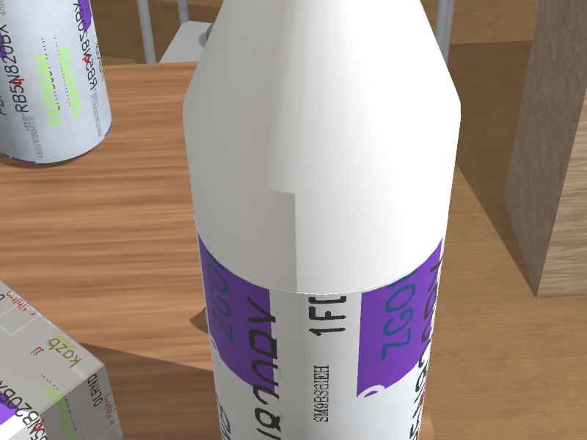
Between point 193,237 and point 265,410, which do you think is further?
point 193,237

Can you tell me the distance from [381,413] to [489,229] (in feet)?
5.041

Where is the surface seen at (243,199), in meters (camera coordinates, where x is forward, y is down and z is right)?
(0.235, -0.005, -0.013)

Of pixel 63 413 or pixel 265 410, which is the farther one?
pixel 63 413

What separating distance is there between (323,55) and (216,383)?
0.148 meters

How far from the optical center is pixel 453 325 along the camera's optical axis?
1618mm

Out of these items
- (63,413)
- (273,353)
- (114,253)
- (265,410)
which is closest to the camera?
(273,353)

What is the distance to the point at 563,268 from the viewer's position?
161.0 centimetres

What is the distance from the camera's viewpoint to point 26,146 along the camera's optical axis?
1.683 feet

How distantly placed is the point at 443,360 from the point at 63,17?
1.201 metres

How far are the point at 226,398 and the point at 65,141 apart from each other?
9.85 inches

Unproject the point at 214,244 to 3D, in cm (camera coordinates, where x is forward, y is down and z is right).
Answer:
(25.9, 0.7, -2.2)

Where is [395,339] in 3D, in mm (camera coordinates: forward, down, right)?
(274, 35, 30)

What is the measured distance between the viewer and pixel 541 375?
60.42 inches

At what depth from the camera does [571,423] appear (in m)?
1.466

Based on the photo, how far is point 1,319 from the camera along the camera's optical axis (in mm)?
345

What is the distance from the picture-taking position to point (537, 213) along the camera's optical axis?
1.625m

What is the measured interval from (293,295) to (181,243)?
236 millimetres

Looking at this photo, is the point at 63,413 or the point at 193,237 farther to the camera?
the point at 193,237

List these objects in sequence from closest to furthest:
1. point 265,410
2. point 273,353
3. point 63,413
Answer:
1. point 273,353
2. point 265,410
3. point 63,413

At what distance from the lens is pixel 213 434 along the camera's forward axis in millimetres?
395

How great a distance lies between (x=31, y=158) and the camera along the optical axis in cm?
51.9

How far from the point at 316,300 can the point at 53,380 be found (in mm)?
120
